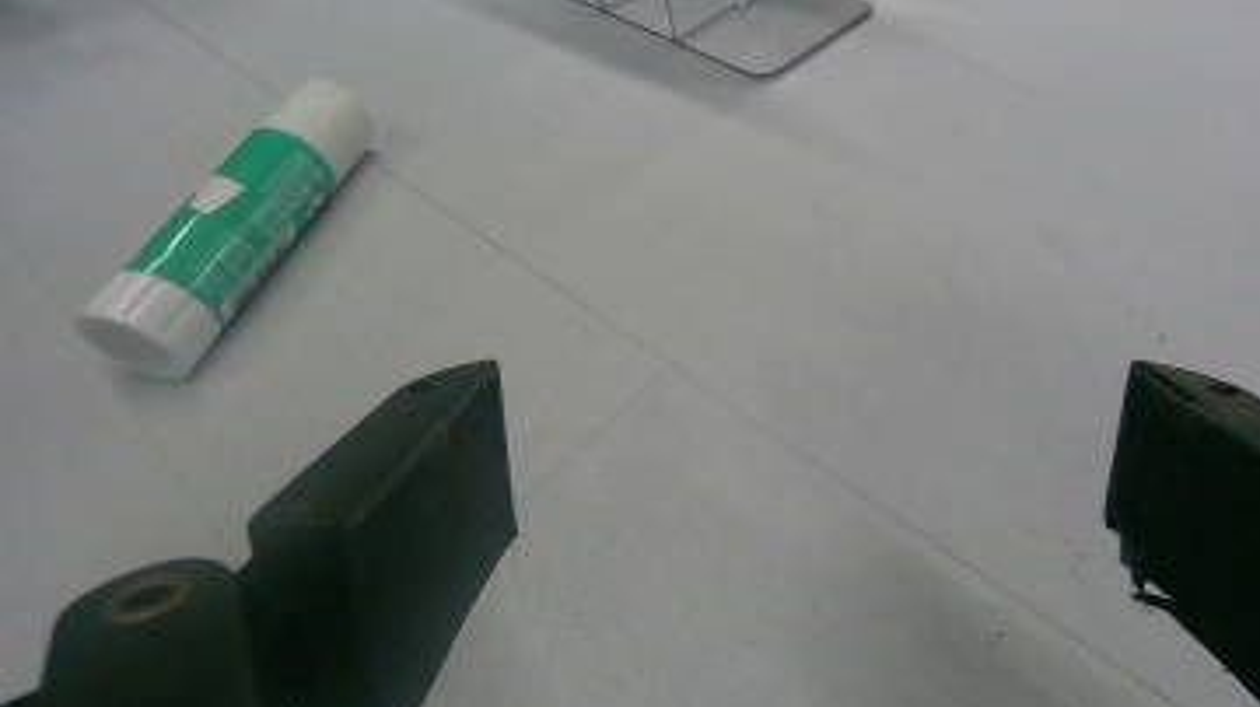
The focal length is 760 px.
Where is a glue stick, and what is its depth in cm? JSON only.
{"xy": [225, 225], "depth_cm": 19.3}
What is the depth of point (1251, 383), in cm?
15.9
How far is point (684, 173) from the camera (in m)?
0.222
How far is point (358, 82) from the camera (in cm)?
27.5
